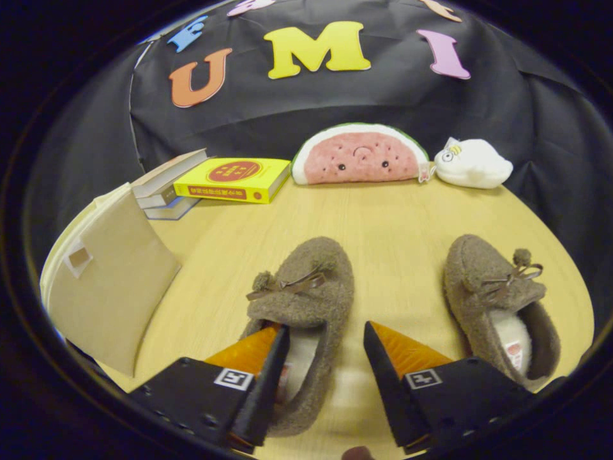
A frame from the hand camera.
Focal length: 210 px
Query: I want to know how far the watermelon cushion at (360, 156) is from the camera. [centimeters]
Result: Approximately 38.6 centimeters
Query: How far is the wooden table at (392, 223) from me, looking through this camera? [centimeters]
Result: Approximately 30.2 centimeters
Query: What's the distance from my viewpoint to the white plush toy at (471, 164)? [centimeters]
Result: Approximately 32.2 centimeters
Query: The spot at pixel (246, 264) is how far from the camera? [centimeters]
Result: Approximately 25.8 centimeters
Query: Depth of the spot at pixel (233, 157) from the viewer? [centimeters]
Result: Approximately 75.6 centimeters
